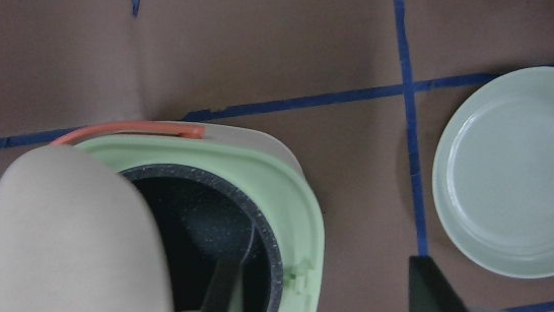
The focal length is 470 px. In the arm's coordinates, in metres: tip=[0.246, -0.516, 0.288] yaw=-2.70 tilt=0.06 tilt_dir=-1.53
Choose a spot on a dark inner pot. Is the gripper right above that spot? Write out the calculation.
Dark inner pot: pixel (201, 224)
Going straight down, the gripper lands at: (305, 202)
Gap right in the image ≈ -0.074 m
Gap up in the image ≈ -0.031 m
Image right, in the arm's axes = (cos(yaw), sin(yaw)) = (cos(-2.70), sin(-2.70)) = (-0.904, -0.427)
Image up, in the arm's axes = (-sin(yaw), cos(yaw)) = (0.427, -0.904)
Move = gap right × image right + gap up × image up = -0.074 × (-0.904, -0.427) + (-0.031) × (0.427, -0.904) = (0.054, 0.060) m
New position = tip + move = (0.246, -0.516) + (0.054, 0.060) = (0.300, -0.456) m
Length of the move = √(0.054² + 0.060²) = 0.081 m
Lined up (within 0.02 m)? 0.081 ≥ 0.02, so no
